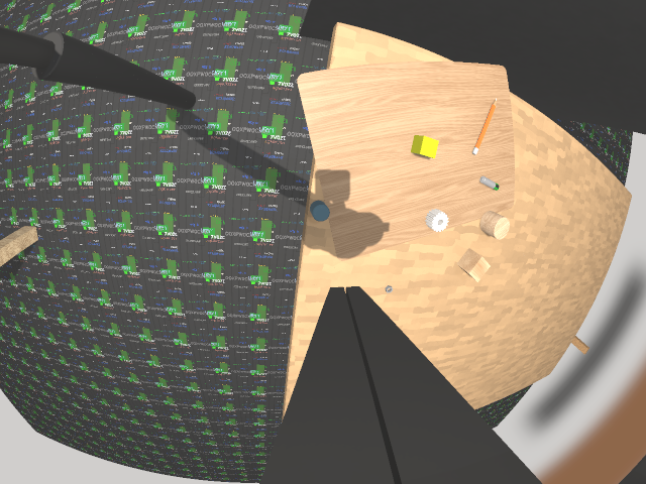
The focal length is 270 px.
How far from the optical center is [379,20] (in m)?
0.767

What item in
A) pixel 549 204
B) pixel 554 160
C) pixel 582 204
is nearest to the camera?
pixel 554 160

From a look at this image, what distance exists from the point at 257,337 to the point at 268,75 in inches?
60.57

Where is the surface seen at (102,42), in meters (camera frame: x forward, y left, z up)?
(0.793, 1.167, 1.055)

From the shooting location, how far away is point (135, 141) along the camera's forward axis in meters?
1.069

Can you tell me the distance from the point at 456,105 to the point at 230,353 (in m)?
1.851

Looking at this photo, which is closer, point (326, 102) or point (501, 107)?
point (326, 102)

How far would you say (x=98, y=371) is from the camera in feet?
5.073

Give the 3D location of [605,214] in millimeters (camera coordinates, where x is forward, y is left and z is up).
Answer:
(638, -1115, 110)

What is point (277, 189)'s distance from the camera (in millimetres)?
1323

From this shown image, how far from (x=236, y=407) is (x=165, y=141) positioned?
209.2cm

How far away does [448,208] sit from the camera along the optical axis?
18.58 inches

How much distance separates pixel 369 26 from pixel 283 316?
161.5 centimetres

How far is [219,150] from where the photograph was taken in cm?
119.1

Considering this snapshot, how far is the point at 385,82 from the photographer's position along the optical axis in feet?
1.192

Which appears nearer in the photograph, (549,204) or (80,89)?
(549,204)

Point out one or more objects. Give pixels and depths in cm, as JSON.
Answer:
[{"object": "battery", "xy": [490, 183], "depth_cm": 45.3}, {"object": "cylinder", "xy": [319, 211], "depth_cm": 39.6}, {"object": "gear", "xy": [436, 220], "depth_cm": 44.9}, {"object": "pencil", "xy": [485, 128], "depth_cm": 41.4}, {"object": "cube", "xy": [473, 264], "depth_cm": 48.9}, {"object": "block", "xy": [424, 146], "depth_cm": 38.5}]

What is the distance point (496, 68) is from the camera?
14.79 inches
